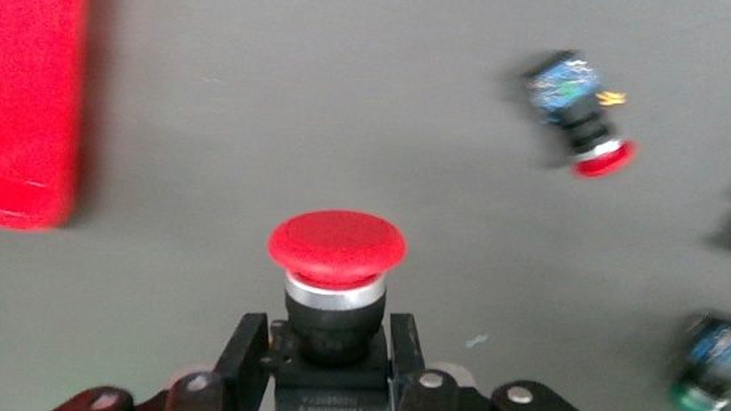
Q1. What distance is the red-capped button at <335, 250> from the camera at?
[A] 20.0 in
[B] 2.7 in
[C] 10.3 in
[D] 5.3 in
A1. D

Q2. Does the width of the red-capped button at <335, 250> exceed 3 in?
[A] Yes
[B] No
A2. B

